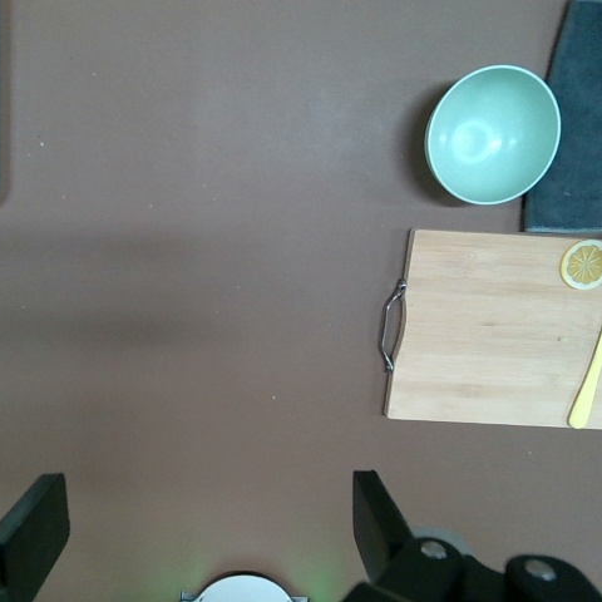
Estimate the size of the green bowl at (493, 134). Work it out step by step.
Real size ≈ 13.1 cm
Edge pixels: (449, 89), (538, 179)
Size in the image = √((538 - 449)² + (179 - 89)²) = 127 px
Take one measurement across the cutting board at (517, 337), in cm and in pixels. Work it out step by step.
Real size ≈ 23.9 cm
Edge pixels: (513, 424), (522, 235)
Size in the image = √((522 - 513)² + (424 - 235)²) = 189 px
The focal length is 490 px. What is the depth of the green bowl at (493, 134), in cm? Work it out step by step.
Depth = focal length × real size / size in the image = 490 × 13.1 / 127 = 50.5 cm
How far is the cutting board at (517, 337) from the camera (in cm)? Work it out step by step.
Depth = focal length × real size / size in the image = 490 × 23.9 / 189 = 62.0 cm
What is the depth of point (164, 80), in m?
0.516
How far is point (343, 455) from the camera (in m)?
0.628
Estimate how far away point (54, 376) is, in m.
0.600
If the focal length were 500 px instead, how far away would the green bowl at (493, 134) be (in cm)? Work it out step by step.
Depth = focal length × real size / size in the image = 500 × 13.1 / 127 = 51.6 cm
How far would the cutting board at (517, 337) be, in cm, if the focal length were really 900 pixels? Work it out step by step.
Depth = focal length × real size / size in the image = 900 × 23.9 / 189 = 113.8 cm
